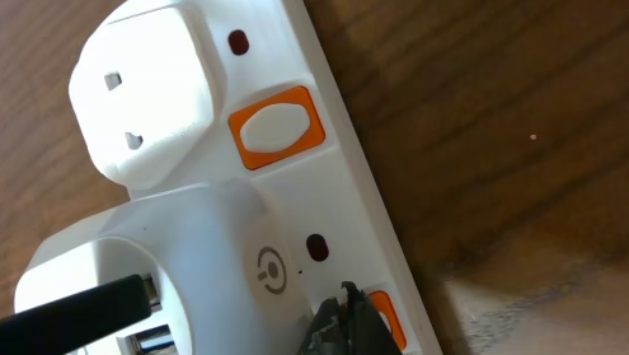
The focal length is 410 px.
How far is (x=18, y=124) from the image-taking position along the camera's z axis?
186 millimetres

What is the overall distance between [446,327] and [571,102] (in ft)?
0.22

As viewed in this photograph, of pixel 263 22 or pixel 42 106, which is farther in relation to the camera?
pixel 42 106

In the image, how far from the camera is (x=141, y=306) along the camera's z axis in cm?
7.4

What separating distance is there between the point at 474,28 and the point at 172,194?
8.4 cm

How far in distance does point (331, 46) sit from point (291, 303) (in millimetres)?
75

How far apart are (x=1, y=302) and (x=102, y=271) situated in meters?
0.17

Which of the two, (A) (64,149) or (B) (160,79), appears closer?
(B) (160,79)

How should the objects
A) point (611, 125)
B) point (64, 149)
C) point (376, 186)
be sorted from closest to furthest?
point (611, 125) → point (376, 186) → point (64, 149)

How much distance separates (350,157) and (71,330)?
69mm

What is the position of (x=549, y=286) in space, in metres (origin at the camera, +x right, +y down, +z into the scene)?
(0.060, 0.028, 0.103)

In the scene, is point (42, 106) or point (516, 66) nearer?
point (516, 66)

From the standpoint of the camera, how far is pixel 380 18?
115 millimetres

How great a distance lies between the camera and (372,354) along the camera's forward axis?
64 millimetres

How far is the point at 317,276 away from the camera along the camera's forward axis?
10.2 cm

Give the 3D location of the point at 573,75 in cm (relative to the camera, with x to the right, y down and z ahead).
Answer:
(6.3, -2.5, 9.7)

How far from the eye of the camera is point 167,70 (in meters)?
0.11

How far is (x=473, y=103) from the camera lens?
0.11 metres

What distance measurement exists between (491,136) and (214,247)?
7.4cm

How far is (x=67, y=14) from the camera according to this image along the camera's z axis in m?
0.17

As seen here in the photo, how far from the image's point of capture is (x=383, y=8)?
0.376ft

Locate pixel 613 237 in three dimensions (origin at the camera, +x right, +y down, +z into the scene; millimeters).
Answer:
(72, 14, 96)

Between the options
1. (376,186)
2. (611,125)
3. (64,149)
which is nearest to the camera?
(611,125)
